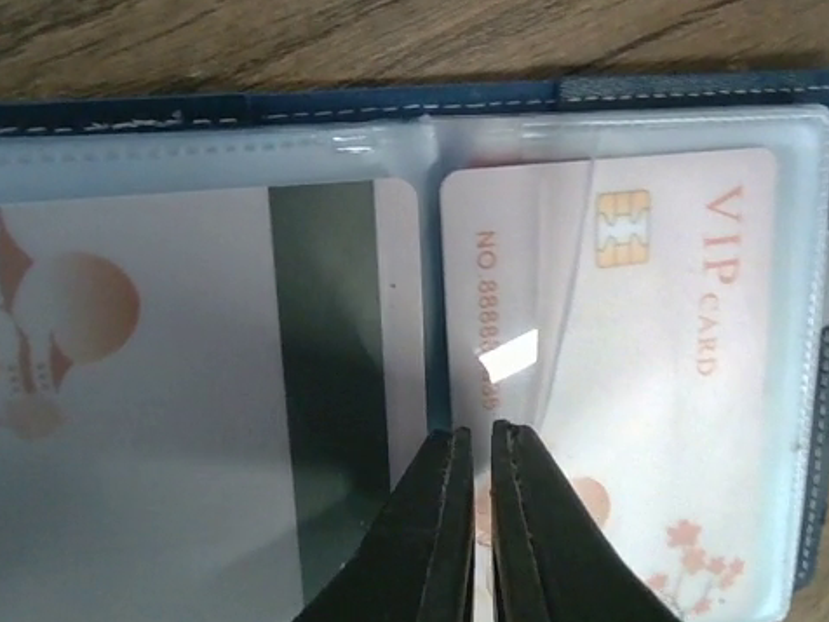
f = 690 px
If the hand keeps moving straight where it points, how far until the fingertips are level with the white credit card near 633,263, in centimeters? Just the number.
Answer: 2.0
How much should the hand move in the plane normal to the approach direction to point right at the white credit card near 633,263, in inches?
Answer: 0.9 right, 0.8 up
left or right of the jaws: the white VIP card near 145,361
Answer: left
